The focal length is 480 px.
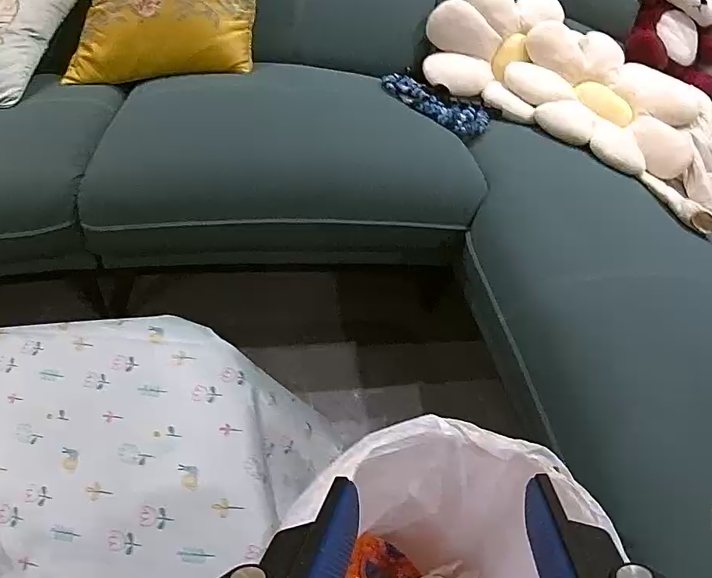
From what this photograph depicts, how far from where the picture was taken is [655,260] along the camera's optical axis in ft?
2.346

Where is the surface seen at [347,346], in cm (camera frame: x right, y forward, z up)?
(-1.8, 100.1, -11.9)

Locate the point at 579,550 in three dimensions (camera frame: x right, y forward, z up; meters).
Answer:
(0.044, 0.077, -0.052)

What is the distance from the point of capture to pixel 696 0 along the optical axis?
1.074 metres

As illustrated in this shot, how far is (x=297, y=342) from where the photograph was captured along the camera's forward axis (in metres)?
0.982

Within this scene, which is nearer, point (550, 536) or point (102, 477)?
point (550, 536)

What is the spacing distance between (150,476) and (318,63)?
103.3 cm

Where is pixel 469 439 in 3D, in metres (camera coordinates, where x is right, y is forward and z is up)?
(0.085, 0.343, -0.114)

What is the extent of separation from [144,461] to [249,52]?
0.891m

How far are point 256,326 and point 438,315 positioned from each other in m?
0.421

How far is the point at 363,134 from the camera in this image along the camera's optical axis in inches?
32.30

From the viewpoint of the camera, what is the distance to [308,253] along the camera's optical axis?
2.738ft

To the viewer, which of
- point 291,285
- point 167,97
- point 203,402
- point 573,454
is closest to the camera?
point 203,402

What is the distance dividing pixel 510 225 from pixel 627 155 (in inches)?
18.32

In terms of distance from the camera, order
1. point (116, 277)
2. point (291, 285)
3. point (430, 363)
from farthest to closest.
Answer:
point (291, 285)
point (430, 363)
point (116, 277)

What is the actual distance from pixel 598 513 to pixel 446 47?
113.5cm

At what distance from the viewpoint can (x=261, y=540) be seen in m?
0.282

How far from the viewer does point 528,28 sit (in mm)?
1100

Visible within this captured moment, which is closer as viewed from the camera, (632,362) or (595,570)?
(595,570)

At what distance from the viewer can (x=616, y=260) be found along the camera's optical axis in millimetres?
689

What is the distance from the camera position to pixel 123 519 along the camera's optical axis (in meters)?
0.271

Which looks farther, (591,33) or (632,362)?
(591,33)

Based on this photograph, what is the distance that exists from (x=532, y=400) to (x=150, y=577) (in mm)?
525
